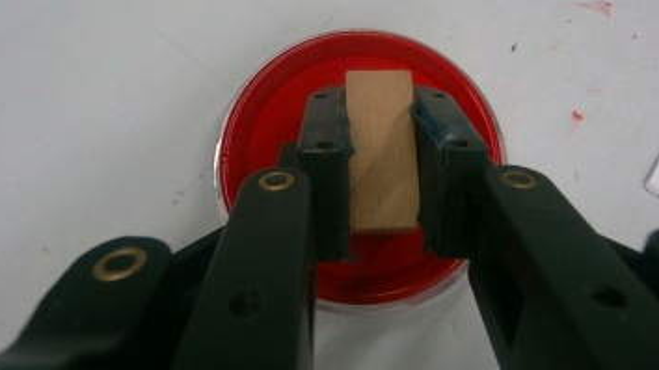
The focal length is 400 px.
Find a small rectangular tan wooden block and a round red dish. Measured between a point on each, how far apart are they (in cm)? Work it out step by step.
Small rectangular tan wooden block: at (378, 90), depth ≈ 9.8 cm
Round red dish: at (391, 272), depth ≈ 10.2 cm
Difference in the image plane ≈ 4.6 cm
Depth difference = 10.2 - 9.8 = 0.4 cm
Total distance = sqrt(difference in the image plane^2 + depth difference^2) = sqrt(4.6^2 + 0.4^2) = 4.6 cm
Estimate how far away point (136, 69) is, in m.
0.129
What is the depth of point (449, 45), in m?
0.134
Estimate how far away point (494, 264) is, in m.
0.076
